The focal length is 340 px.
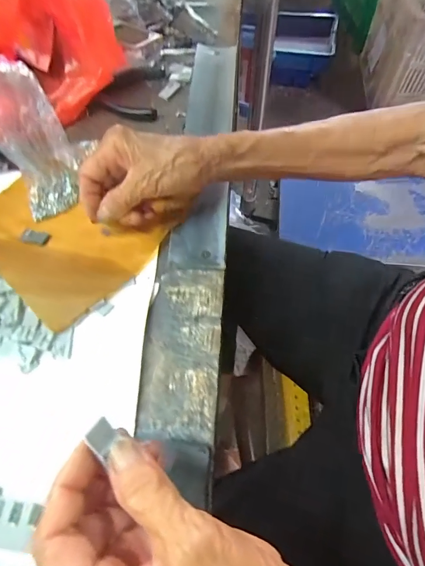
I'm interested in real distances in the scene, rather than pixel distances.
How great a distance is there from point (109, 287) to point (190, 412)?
0.407ft

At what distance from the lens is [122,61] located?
419 millimetres

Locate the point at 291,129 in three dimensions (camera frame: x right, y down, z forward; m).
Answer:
(0.067, -0.130, 0.291)

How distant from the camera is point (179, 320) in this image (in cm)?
28.3

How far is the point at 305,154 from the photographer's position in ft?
0.972

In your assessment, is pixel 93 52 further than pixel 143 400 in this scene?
Yes

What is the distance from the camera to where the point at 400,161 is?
308 mm

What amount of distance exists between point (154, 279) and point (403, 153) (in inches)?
9.63

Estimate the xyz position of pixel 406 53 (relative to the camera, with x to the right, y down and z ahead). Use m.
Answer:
(0.625, -0.740, 1.107)

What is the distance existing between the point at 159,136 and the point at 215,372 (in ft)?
0.630

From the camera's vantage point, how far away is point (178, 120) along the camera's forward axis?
0.405 metres

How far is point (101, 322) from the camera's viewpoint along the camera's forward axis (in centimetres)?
27.5

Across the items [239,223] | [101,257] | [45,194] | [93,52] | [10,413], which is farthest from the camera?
[239,223]

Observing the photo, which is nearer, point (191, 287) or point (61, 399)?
point (61, 399)

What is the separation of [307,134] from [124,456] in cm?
27.4

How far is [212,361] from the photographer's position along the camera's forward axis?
266mm

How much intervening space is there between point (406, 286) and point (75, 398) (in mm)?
360

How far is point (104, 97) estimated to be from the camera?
0.413m

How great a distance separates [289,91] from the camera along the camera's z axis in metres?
1.688

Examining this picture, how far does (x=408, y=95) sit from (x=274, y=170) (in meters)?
1.300

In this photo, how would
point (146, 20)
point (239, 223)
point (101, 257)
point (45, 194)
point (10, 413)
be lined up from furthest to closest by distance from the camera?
point (239, 223), point (146, 20), point (45, 194), point (101, 257), point (10, 413)

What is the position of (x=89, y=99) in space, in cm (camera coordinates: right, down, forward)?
(-14.3, -21.3, 39.8)
